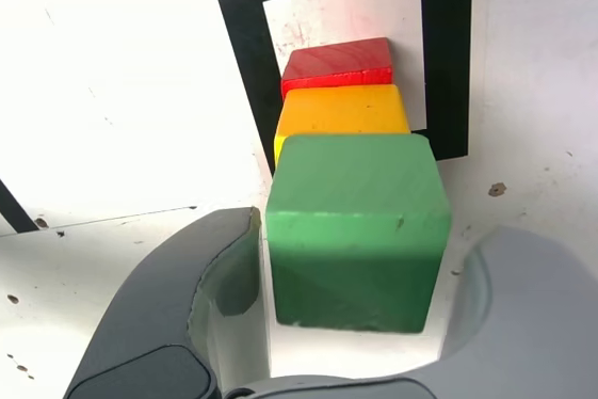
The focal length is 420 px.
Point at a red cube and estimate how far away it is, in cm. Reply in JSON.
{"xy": [352, 63], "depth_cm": 15.3}
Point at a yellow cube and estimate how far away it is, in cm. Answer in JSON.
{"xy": [342, 110], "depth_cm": 13.4}
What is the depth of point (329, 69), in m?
0.151
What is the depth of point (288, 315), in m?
0.109
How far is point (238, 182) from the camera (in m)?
0.231
